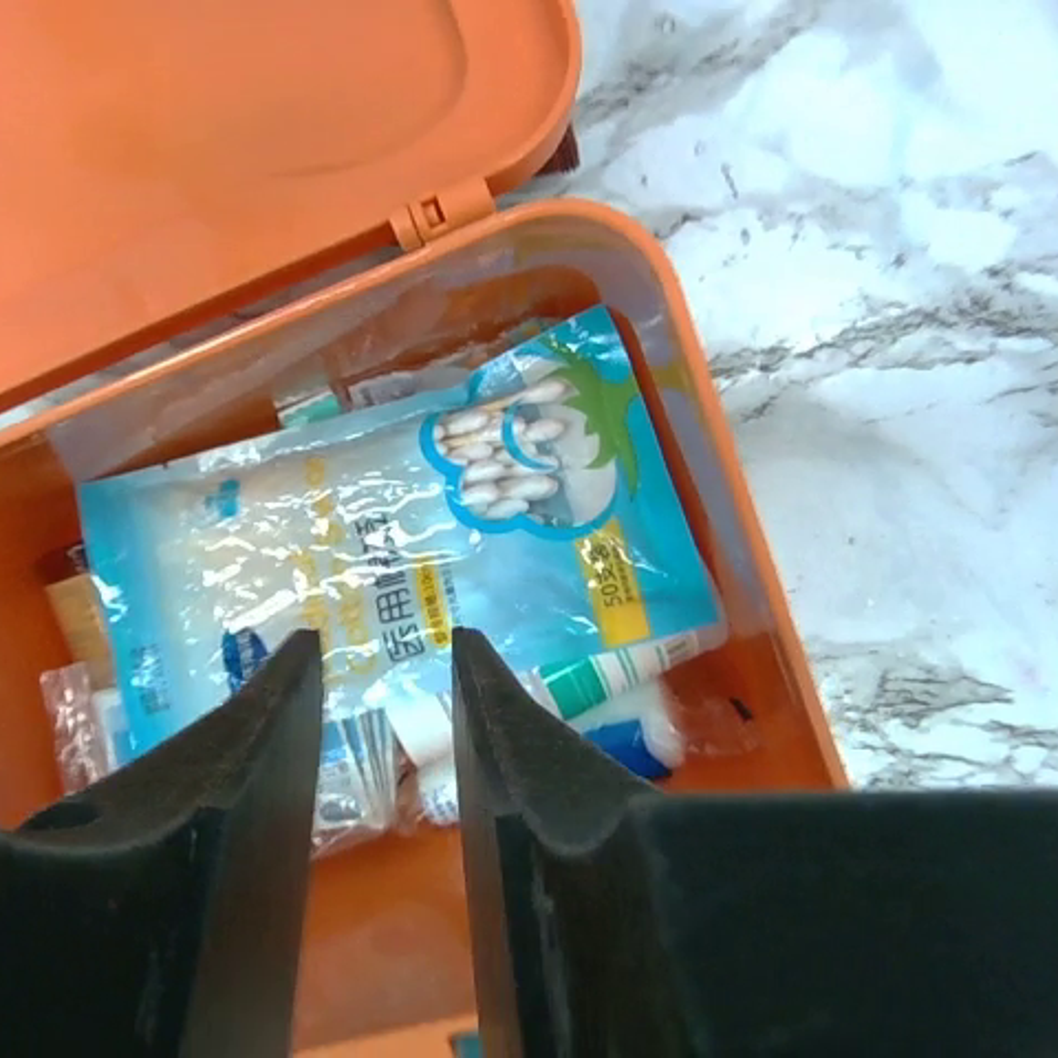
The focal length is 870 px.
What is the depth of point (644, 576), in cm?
23.2
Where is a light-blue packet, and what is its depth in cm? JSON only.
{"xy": [501, 505], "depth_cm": 23.9}
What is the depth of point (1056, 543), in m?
0.264
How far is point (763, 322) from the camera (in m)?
0.271
